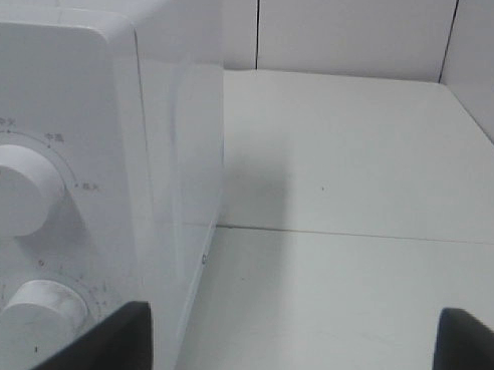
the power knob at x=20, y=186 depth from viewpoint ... 20.9 cm
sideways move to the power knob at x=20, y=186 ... left: 11.3 cm
